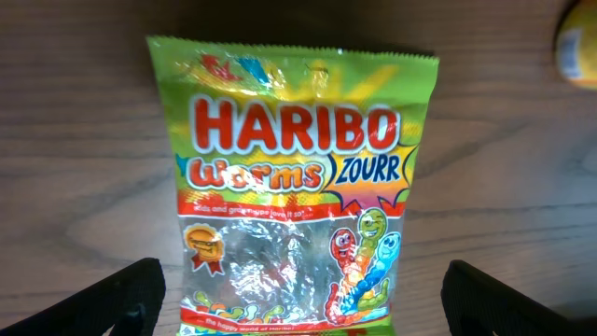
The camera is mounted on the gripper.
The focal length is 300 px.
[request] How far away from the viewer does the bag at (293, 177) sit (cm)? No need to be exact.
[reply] 15
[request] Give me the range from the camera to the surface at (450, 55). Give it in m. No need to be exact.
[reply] 0.17
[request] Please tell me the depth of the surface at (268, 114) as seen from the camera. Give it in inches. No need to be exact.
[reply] 5
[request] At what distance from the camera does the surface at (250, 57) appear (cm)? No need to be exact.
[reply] 13
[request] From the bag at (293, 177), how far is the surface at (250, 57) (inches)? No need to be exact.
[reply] 2
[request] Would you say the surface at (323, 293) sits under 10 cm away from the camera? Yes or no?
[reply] no
